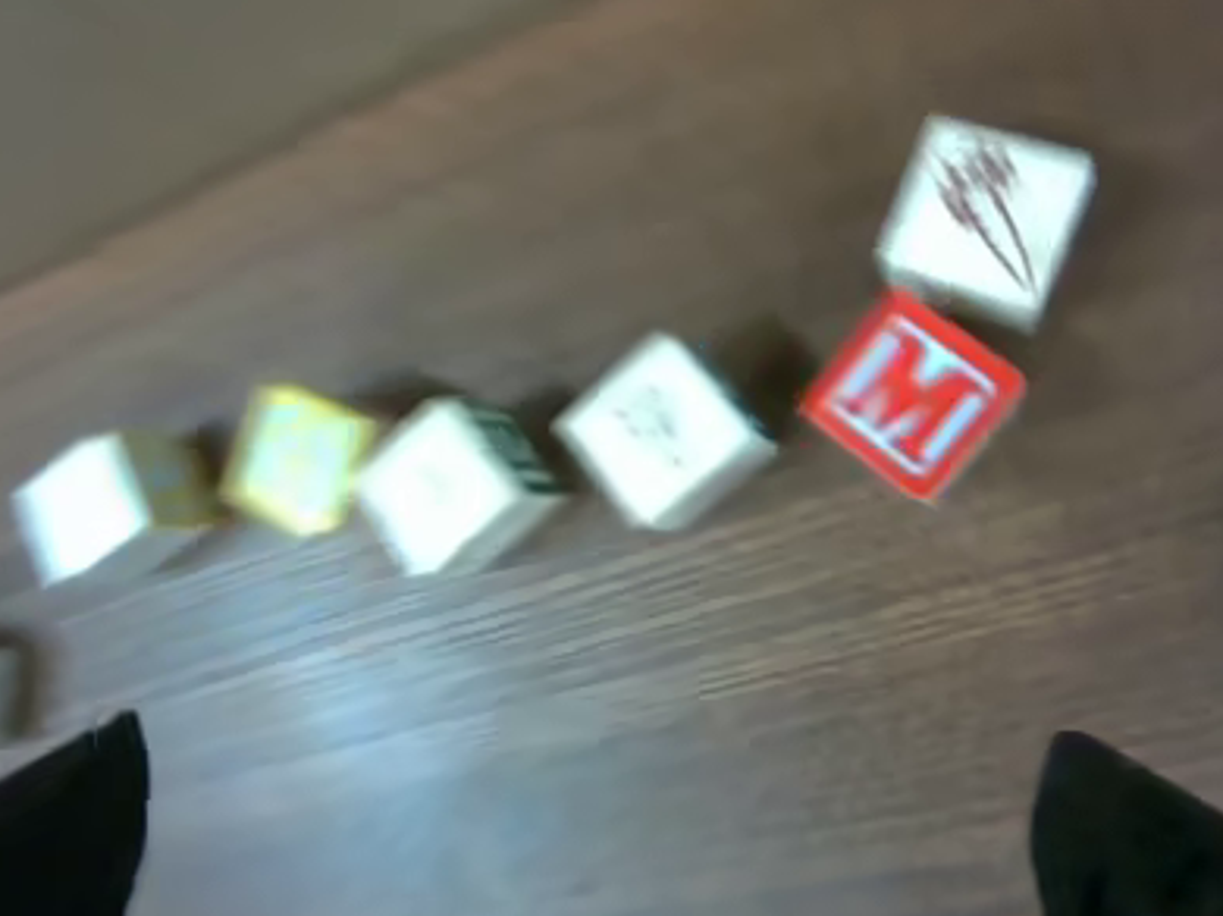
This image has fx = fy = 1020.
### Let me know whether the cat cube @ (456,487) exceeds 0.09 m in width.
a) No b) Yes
a)

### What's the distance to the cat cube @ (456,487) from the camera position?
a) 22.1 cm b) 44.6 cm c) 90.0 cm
a)

